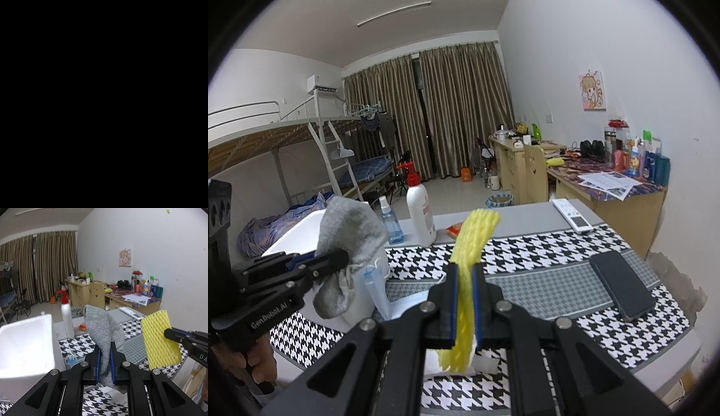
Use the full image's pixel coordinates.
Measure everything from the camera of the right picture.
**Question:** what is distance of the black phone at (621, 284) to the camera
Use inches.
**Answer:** I'd estimate 9.5 in.

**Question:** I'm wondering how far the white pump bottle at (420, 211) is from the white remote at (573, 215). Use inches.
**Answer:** I'd say 15.2 in.

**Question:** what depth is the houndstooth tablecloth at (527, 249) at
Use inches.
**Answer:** 15.9 in from the camera.

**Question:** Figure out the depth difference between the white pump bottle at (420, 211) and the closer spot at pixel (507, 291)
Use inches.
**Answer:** I'd say 4.7 in.

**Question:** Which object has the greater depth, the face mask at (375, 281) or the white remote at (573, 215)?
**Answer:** Farther: the white remote

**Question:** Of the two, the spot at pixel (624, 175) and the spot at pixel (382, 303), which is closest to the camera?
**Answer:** The spot at pixel (382, 303) is closest.

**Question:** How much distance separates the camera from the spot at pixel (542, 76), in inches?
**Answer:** Depth: 67.5 in.

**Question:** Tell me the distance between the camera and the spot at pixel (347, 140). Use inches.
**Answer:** It's about 133.6 in away.

